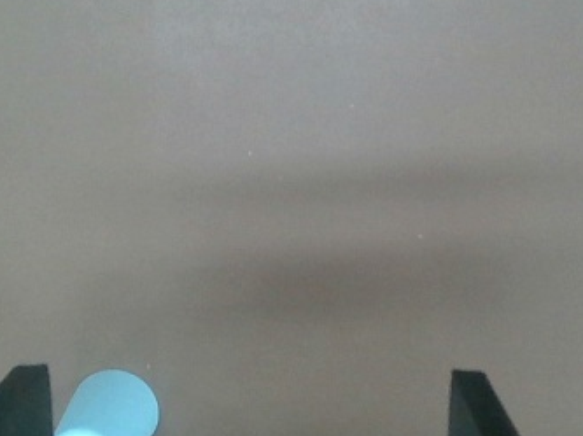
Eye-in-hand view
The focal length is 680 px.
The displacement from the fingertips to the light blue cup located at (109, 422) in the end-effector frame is 13.3 cm to the left, 19.8 cm down and 33.2 cm forward.
